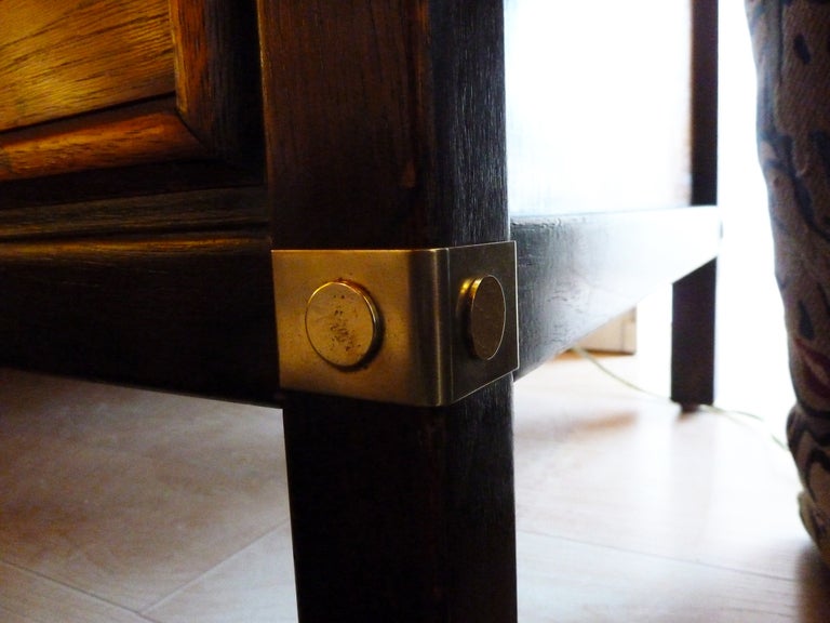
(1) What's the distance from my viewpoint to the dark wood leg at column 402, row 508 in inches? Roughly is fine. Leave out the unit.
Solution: 10
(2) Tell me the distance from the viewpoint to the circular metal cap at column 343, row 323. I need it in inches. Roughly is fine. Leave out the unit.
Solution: 10
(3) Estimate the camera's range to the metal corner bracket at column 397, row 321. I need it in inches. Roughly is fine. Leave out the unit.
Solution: 9
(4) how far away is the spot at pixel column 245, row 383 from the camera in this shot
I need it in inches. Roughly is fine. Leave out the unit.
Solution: 11
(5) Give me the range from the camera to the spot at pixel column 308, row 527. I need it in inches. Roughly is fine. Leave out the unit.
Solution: 11
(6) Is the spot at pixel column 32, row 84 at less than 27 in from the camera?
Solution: Yes.
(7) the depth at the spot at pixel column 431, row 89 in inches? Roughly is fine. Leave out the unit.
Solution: 9
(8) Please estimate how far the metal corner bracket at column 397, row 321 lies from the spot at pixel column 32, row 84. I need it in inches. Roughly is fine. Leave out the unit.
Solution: 5
